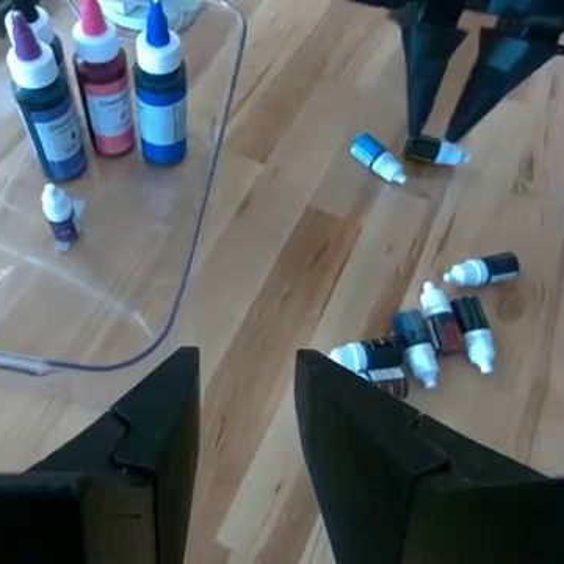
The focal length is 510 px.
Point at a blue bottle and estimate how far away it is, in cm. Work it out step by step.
Pixel: (162, 72)
Edge pixels: (134, 85), (186, 81)
Apparent size = sqrt((186 - 134)**2 + (85 - 81)**2) = 52 px
Actual size ~ 3.4 cm
Distance from the camera = focal length * actual size / apparent size = 510 * 3.4 / 52 = 33.3 cm
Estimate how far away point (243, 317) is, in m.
0.335
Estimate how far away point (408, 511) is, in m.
0.060
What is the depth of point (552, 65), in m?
0.463
